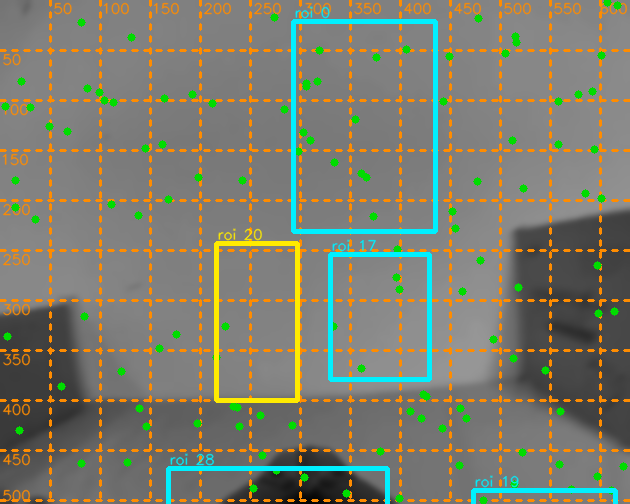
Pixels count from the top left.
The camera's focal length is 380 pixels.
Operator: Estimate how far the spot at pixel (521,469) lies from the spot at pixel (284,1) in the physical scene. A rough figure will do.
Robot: ~1543 mm.
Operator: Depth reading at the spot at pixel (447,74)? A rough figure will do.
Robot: ~1158 mm.
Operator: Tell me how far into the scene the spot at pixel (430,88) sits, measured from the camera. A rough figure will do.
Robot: ~1158 mm.
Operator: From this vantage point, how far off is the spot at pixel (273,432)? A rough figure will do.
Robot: ~850 mm.
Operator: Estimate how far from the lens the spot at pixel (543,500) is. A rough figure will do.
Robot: ~445 mm.
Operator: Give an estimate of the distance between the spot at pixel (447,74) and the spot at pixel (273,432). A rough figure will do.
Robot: ~1231 mm.
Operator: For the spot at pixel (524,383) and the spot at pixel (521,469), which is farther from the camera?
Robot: The spot at pixel (524,383).
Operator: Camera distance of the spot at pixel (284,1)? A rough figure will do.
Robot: ~1191 mm.
